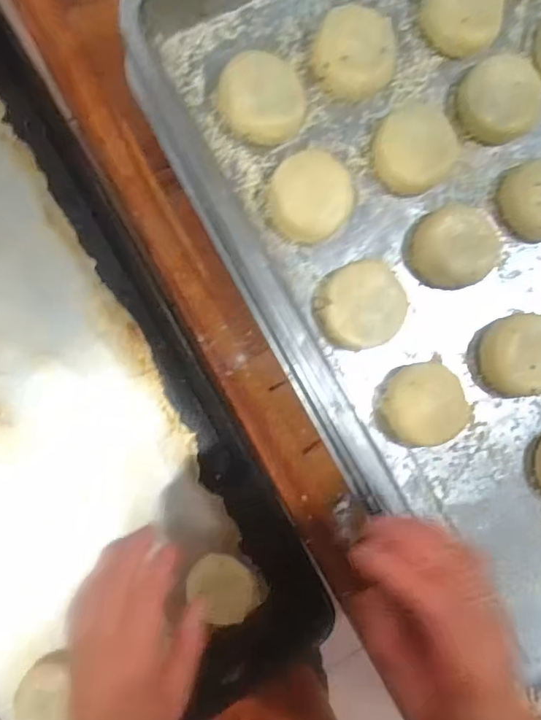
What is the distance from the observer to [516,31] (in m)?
0.42

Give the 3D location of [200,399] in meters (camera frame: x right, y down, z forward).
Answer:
(-0.062, 0.035, 0.470)

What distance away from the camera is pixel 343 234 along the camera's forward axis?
39.3cm

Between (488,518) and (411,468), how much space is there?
0.07 meters

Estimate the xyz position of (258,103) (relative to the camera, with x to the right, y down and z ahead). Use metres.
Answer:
(-0.008, -0.172, 0.367)

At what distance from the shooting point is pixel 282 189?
366 mm

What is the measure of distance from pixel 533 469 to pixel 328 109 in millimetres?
308

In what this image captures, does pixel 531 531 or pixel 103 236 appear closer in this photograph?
pixel 531 531

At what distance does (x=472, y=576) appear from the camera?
26.2 centimetres

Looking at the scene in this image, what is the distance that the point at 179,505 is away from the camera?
0.47m

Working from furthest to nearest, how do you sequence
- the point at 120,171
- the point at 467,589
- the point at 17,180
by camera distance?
the point at 17,180 > the point at 120,171 > the point at 467,589

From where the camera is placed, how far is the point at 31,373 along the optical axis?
458 millimetres

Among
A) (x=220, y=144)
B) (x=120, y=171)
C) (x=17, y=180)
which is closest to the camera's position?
(x=220, y=144)

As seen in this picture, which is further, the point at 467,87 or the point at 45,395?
the point at 45,395

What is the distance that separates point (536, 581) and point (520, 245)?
257 mm

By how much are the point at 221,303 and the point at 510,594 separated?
0.31 m

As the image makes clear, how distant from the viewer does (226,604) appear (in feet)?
1.43

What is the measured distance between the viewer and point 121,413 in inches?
18.40

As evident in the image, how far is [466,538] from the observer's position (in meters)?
0.39

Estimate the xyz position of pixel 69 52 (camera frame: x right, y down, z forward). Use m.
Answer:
(-0.153, -0.234, 0.418)

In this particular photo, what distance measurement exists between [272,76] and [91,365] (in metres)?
0.27

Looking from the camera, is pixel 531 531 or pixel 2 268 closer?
pixel 531 531

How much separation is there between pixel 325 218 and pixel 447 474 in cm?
20.6
